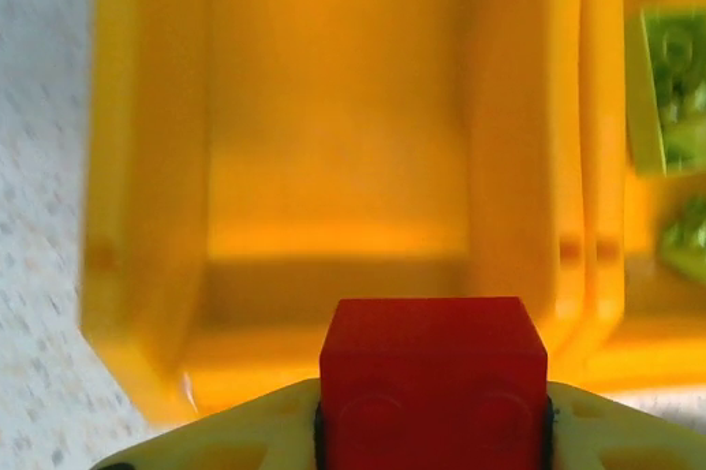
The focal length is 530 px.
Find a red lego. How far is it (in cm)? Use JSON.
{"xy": [425, 467], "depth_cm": 7.6}
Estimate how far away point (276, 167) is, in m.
0.20
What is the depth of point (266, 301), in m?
0.20
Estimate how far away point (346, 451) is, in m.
0.07
